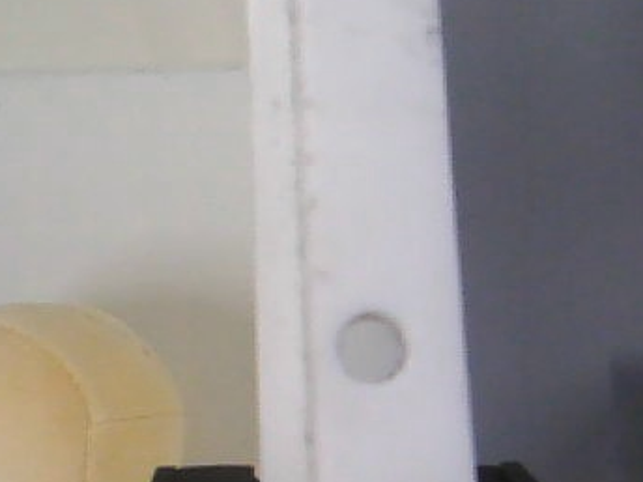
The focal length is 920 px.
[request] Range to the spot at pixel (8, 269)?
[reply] 296 millimeters
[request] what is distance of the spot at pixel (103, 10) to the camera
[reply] 307 millimeters
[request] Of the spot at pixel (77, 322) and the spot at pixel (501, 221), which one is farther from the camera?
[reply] The spot at pixel (501, 221)
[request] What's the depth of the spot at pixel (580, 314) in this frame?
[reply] 1220 millimeters
